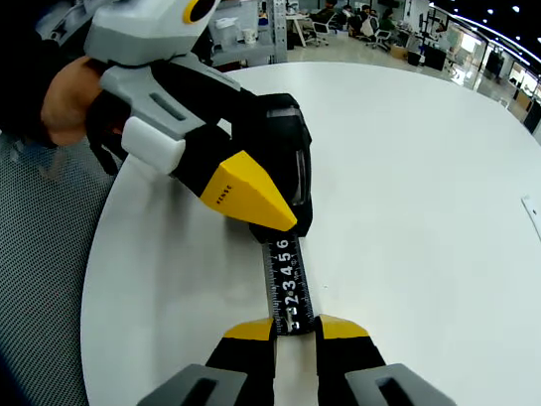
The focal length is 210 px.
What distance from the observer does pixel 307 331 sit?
0.332 feet

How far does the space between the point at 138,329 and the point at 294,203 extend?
0.154 metres

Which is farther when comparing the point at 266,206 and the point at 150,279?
the point at 150,279

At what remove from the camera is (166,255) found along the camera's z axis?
0.157 metres

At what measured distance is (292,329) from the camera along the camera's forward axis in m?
0.101

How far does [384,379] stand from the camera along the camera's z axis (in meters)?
0.042

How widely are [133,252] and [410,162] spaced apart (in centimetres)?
29.5

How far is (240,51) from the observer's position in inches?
29.73

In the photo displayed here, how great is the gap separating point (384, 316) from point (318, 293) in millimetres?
50

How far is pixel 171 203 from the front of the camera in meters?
0.191

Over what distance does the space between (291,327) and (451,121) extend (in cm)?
40.0

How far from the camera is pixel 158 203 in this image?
0.633ft

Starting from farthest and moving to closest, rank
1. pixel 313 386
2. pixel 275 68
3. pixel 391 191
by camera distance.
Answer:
pixel 275 68
pixel 391 191
pixel 313 386

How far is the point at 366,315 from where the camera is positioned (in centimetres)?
11.3

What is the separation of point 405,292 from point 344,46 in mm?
4644

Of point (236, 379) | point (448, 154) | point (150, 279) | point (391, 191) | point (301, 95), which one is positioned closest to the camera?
point (236, 379)

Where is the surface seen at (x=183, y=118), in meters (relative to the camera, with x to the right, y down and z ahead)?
(-0.044, -0.042, 0.093)

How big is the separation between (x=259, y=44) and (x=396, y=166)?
973mm

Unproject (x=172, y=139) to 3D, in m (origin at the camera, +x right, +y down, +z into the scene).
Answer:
(-0.044, -0.029, 0.084)

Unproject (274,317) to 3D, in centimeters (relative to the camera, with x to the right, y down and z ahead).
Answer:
(0.1, 6.3, 10.5)

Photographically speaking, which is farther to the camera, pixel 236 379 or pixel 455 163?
pixel 455 163

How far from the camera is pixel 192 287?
0.139 metres

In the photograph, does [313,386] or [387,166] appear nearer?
[313,386]
